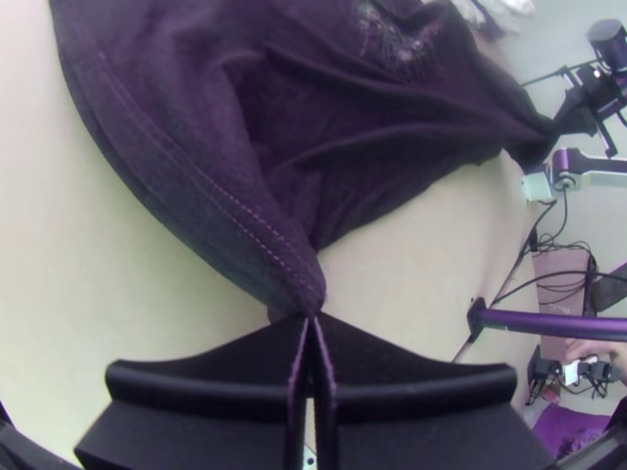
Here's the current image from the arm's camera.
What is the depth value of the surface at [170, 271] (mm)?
206
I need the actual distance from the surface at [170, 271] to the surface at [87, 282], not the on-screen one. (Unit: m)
0.068
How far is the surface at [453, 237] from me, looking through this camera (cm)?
36.2
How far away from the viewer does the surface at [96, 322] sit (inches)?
6.8
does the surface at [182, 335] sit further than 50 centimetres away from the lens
no
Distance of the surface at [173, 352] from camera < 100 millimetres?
no
